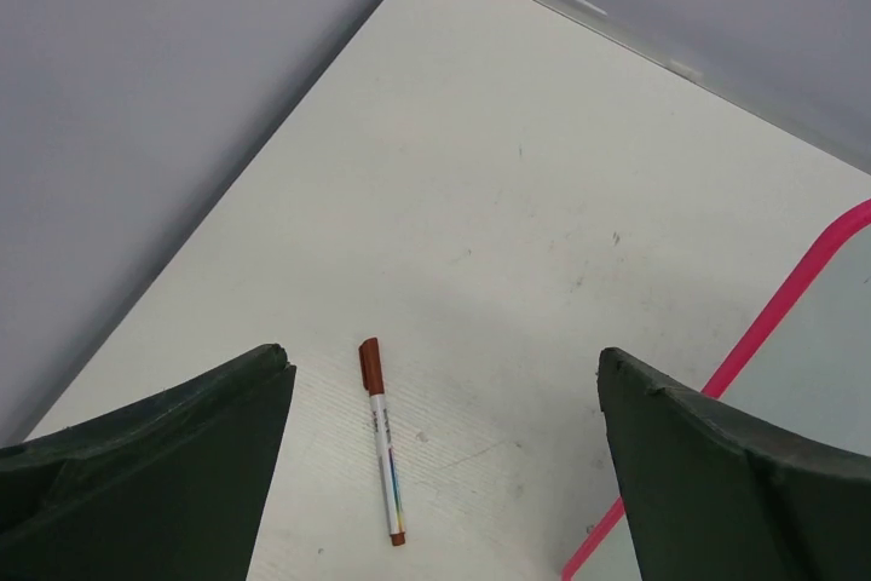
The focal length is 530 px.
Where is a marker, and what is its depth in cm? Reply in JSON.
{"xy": [367, 350], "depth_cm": 38.4}
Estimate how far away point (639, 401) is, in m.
0.114
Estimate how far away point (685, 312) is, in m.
0.450
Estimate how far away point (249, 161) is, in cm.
44.5
